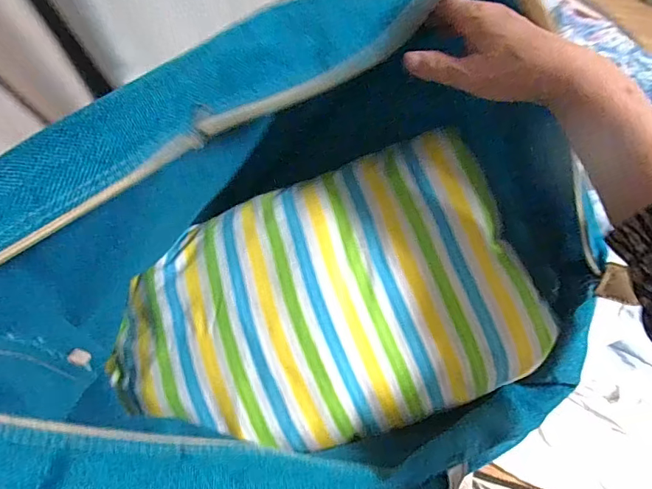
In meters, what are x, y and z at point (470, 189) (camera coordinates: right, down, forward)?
(0.142, -0.053, 0.416)

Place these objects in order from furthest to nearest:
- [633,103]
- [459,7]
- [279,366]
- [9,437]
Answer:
1. [279,366]
2. [459,7]
3. [633,103]
4. [9,437]

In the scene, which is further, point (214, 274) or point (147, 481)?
point (214, 274)

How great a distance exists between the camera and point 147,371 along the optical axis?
0.42 meters

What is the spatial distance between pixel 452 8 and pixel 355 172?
176mm

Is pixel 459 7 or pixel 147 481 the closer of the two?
pixel 147 481

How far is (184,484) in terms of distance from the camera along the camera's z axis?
0.977 feet

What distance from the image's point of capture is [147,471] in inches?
11.16

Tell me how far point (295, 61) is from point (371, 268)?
19.7 centimetres

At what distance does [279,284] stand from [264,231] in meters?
0.06

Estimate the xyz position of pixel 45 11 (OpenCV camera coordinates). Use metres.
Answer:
(-0.258, -0.214, 0.388)

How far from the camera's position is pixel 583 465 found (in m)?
0.79

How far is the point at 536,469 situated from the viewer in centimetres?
79.1

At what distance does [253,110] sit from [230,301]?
0.616ft

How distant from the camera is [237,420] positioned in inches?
15.46

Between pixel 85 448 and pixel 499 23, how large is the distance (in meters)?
0.40

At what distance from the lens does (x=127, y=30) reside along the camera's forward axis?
1.481 ft

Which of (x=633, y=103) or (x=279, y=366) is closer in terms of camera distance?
(x=633, y=103)

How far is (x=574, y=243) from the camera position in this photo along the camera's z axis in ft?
1.29

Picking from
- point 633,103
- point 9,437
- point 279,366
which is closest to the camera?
point 9,437

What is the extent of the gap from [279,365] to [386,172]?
222 millimetres

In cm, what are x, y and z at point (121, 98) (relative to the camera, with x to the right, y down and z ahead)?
(-12.1, -8.7, 25.0)

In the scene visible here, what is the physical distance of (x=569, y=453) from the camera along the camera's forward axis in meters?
0.80
